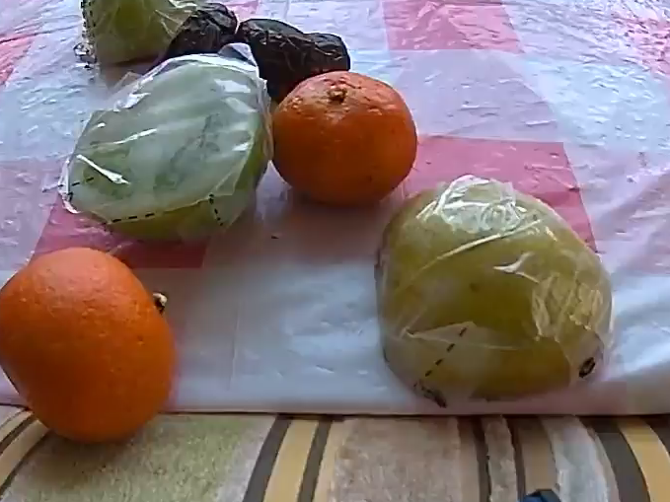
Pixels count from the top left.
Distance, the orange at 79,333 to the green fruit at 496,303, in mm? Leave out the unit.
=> 86
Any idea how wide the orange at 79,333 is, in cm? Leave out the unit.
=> 3.6
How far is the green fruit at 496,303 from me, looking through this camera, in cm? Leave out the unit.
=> 12.2
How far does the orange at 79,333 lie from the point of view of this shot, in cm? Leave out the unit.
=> 11.8
